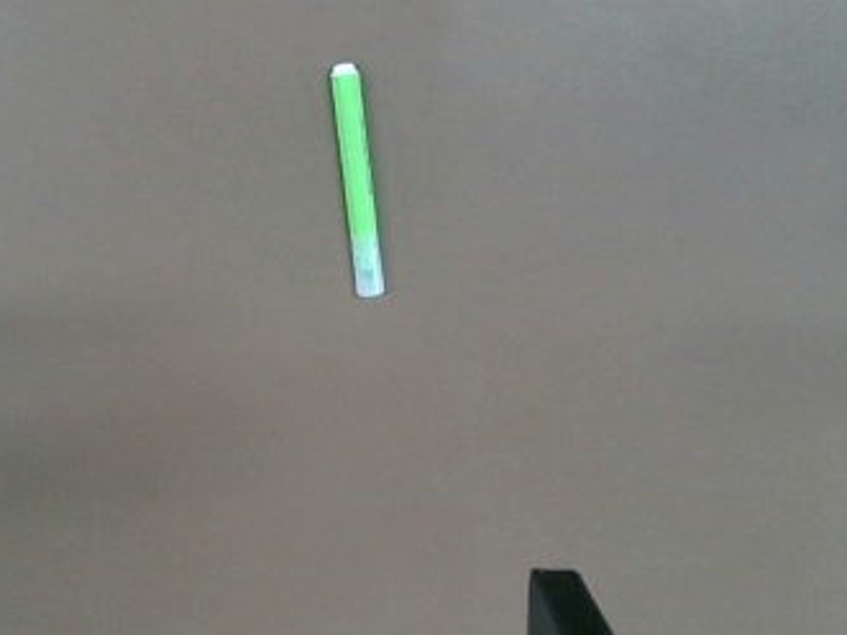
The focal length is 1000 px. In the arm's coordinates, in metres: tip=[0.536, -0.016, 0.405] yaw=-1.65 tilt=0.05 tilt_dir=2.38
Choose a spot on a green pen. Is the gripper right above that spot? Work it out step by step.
Green pen: at (341, 78)
Going straight down, the gripper lands at: (307, 233)
Offset right in the image ≈ 0.021 m
Offset up in the image ≈ 0.089 m
Image right, in the arm's axes = (cos(yaw), sin(yaw)) = (cos(-1.65), sin(-1.65)) = (-0.079, -0.997)
Image up, in the arm's axes = (-sin(yaw), cos(yaw)) = (0.997, -0.079)
Move = offset right × image right + offset up × image up = 0.021 × (-0.079, -0.997) + 0.089 × (0.997, -0.079) = (0.087, -0.028) m
Target = tip + move = (0.536, -0.016) + (0.087, -0.028) = (0.623, -0.044) m
Distance to move = √(0.087² + (-0.028)²) = 0.091 m
Lined up (within 0.02 m)? 0.091 ≥ 0.02, so no
